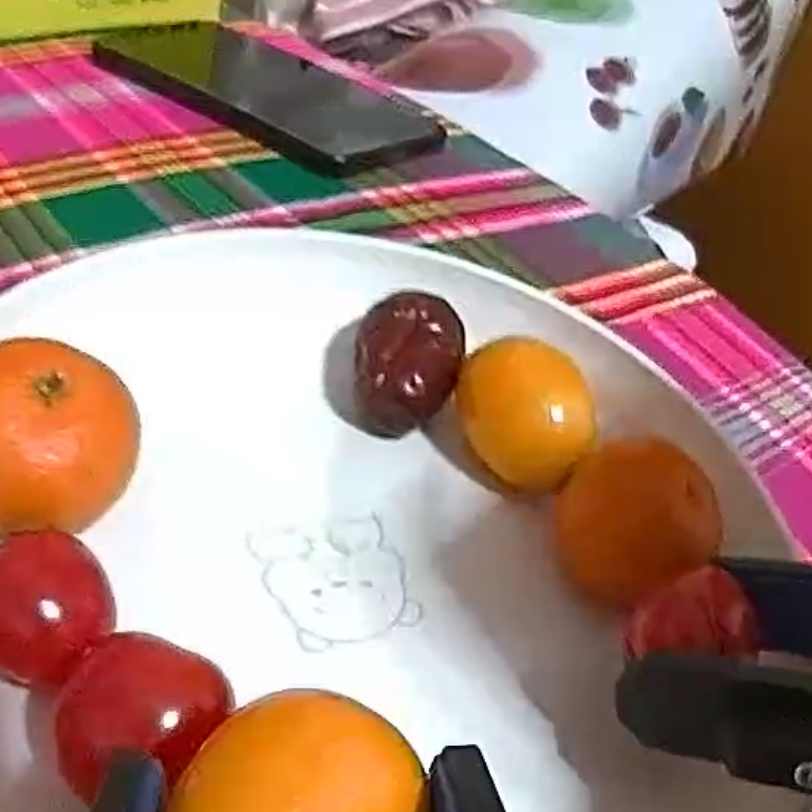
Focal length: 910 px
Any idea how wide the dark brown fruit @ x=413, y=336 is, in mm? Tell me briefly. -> The estimated width of the dark brown fruit @ x=413, y=336 is 25 millimetres.
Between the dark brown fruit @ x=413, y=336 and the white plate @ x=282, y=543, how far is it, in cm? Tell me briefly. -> Between the white plate @ x=282, y=543 and the dark brown fruit @ x=413, y=336, the distance is 6.1 centimetres.
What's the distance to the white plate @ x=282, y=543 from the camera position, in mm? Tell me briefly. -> Measured from the camera, the white plate @ x=282, y=543 is 187 millimetres away.
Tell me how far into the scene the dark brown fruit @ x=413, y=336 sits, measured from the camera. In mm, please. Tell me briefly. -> The camera is separated from the dark brown fruit @ x=413, y=336 by 209 millimetres.
